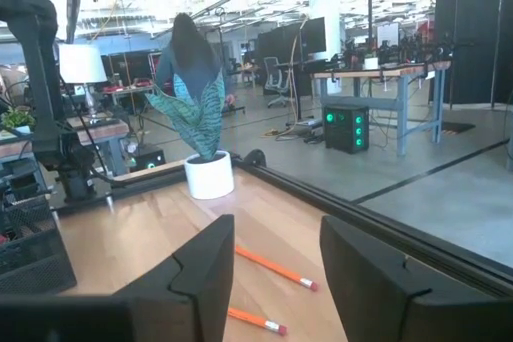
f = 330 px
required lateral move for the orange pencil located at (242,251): left
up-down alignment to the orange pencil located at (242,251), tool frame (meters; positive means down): +0.20
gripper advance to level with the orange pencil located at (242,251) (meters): 0.30
